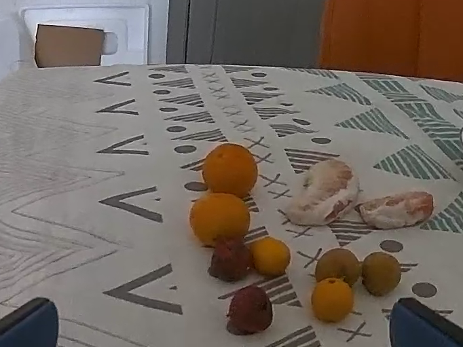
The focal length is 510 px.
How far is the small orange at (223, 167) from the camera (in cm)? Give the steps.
Actual span ≈ 4.2 cm
Edges: (202, 163), (257, 174)
Apparent span = √((257 - 202)² + (174 - 163)²) = 56 px
Depth = focal length × actual span / apparent span = 510 × 4.2 / 56 = 38.2 cm
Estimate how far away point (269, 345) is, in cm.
26.8
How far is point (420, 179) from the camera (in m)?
0.437
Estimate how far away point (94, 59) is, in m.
1.745
